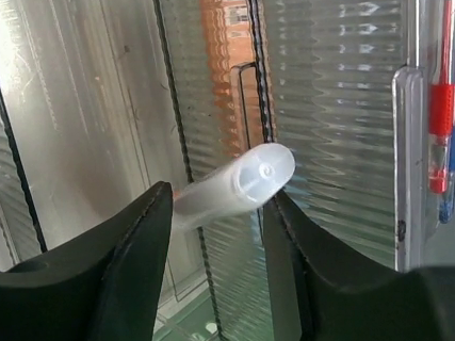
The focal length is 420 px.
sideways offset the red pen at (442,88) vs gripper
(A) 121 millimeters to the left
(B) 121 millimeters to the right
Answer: B
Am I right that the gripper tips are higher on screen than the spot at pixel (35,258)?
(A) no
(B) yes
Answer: B
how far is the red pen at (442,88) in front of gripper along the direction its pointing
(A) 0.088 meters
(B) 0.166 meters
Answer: A
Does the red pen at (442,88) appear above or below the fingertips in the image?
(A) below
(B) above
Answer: B
